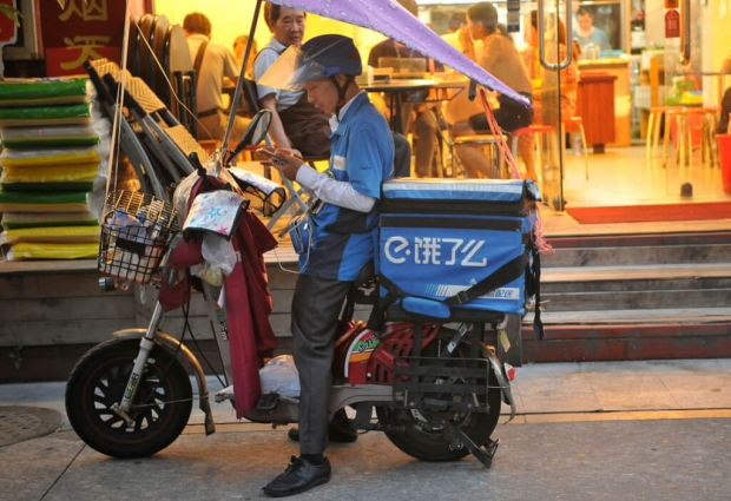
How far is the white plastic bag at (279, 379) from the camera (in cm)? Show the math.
Edge pixels: (284, 354), (284, 396)
Actual span ≈ 19.6 cm
Apparent span = 396 - 354 = 42 px
Focal length ≈ 2140 px
Distance = focal length * actual span / apparent span = 2140 * 19.6 / 42 = 998.7 cm
